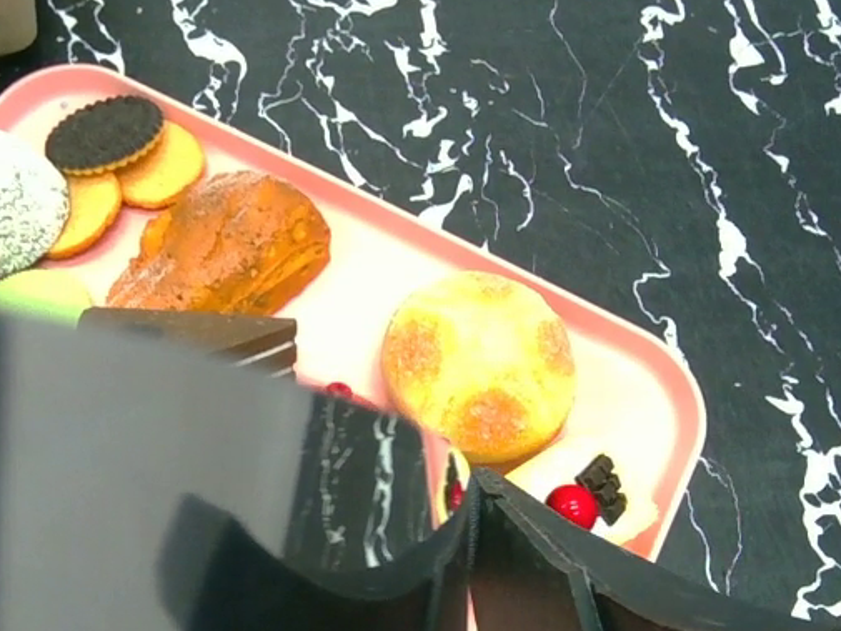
- Hit the tray at column 640, row 415 sideways toward the farthest side edge of the frame. Which way is that, right or left?
- Left
- In a selfie-style mirrored version of this photo, is the tray at column 640, row 415 on the right side?
- No
